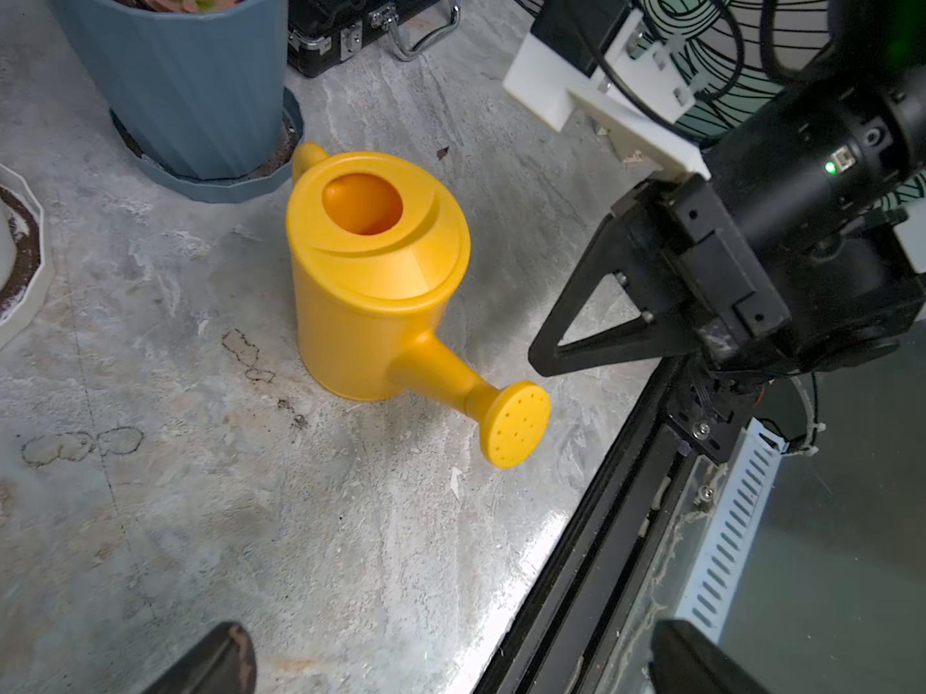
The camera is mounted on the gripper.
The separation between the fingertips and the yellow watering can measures one hundred fifty-three millimetres.
